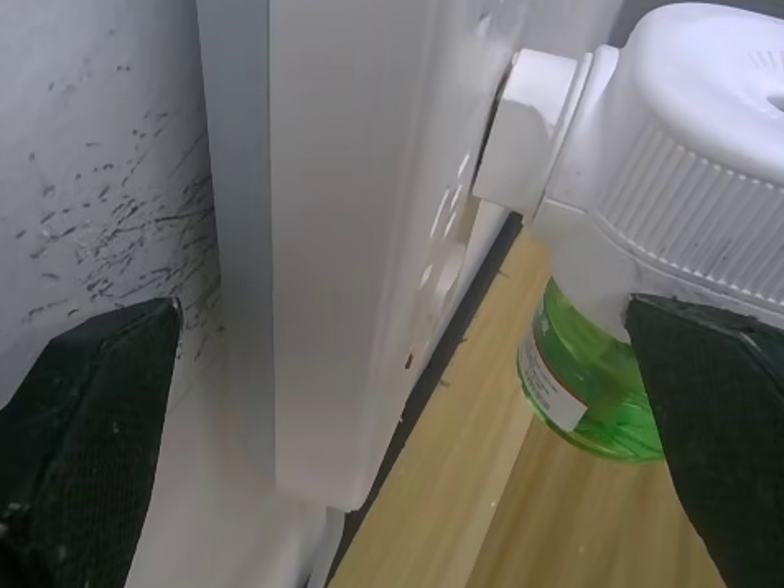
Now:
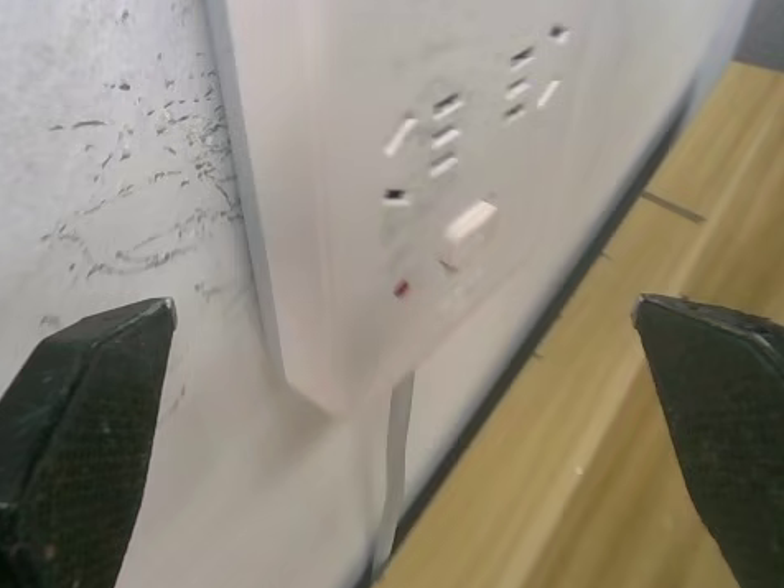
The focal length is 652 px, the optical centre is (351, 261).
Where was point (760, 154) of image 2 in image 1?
hidden
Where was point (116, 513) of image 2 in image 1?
on the gripper
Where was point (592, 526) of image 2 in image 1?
[509, 565]
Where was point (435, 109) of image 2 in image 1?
moved
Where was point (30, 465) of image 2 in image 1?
on the gripper
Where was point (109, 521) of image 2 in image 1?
on the gripper
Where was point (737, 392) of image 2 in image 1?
on the gripper
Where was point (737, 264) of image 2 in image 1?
hidden
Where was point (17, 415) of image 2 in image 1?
on the gripper
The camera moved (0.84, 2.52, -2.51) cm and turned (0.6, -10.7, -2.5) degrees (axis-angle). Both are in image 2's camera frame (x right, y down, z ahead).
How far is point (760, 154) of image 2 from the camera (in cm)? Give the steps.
Same point in image 1: hidden, so can't triangulate
Estimated depth ~ 50.2 cm
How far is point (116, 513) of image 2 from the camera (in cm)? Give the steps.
Same point in image 1: it moves with the camera, so can't triangulate
Estimated depth ~ 7.4 cm
